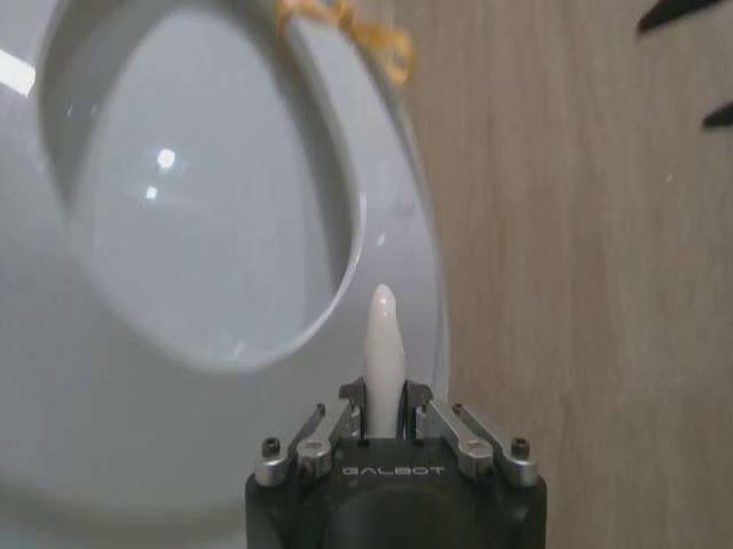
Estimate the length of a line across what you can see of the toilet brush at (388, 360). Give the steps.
Actual size ≈ 2.0 cm
Edge pixels: (365, 360), (404, 360)
Size in pixels = 404 - 365 = 39 px
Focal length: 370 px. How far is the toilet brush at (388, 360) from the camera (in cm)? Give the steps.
Distance from the camera = focal length * actual size / size in pixels = 370 * 2.0 / 39 = 19.0 cm
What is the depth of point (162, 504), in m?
0.214
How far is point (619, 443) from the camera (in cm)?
49.0
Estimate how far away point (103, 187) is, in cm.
24.6
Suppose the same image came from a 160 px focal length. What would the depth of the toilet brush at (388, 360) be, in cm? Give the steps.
Distance from the camera = focal length * actual size / size in pixels = 160 * 2.0 / 39 = 8.2 cm
